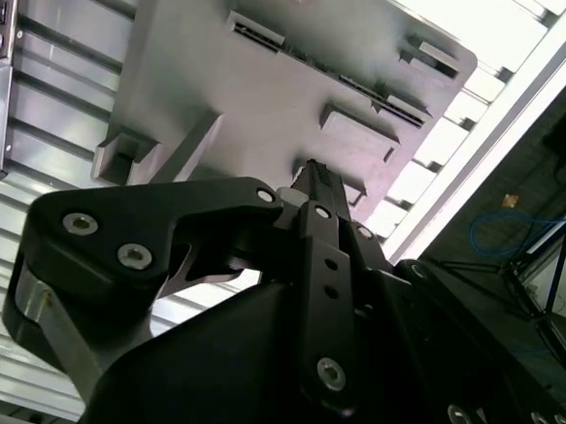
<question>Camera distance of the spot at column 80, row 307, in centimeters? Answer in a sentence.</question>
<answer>The spot at column 80, row 307 lies at roughly 7.4 centimeters from the camera.</answer>
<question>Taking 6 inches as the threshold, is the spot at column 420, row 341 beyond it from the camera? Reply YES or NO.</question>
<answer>NO.</answer>
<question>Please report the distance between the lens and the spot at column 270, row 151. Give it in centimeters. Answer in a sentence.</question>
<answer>The spot at column 270, row 151 sits 29.4 centimeters from the camera.</answer>
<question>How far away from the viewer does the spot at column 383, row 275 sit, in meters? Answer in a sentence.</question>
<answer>In this image, the depth of the spot at column 383, row 275 is roughly 0.103 meters.</answer>
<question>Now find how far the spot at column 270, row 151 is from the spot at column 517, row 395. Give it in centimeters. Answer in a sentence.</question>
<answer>In the real scene, the spot at column 517, row 395 and the spot at column 270, row 151 are separated by 23.6 centimeters, point to point.</answer>
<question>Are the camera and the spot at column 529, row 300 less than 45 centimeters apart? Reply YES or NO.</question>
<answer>NO.</answer>
